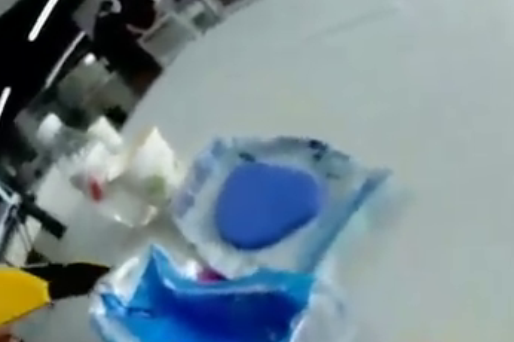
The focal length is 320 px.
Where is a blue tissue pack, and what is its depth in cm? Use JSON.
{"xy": [256, 204], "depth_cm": 24.7}
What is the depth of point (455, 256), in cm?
15.6
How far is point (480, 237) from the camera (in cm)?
15.3
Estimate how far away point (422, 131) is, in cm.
21.7
